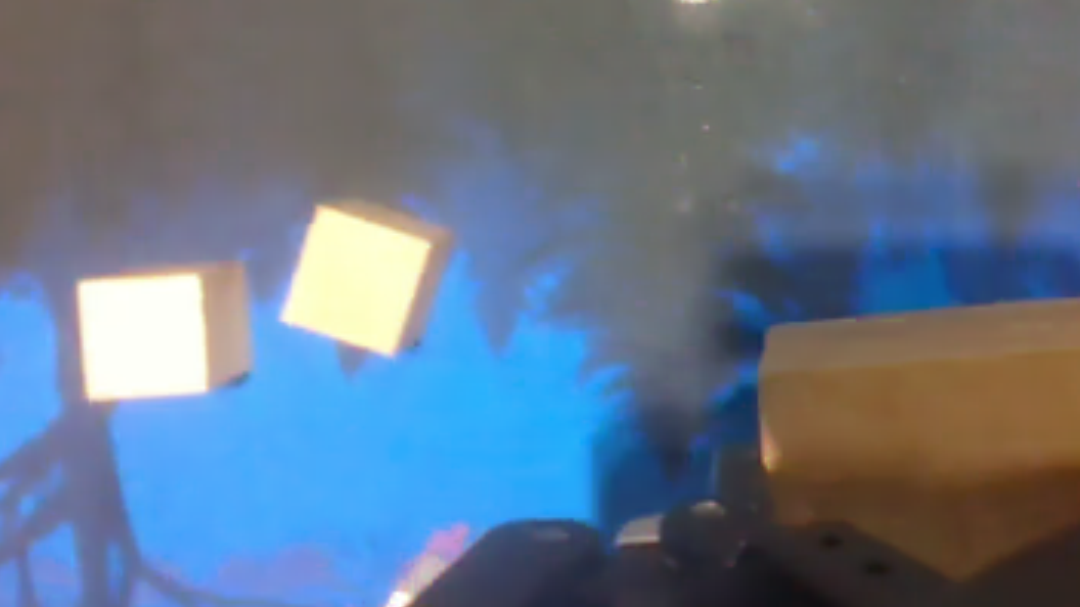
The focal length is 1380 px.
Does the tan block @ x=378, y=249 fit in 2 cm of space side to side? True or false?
false

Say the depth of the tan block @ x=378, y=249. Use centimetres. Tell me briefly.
From the lens, the tan block @ x=378, y=249 is about 34.1 cm away.

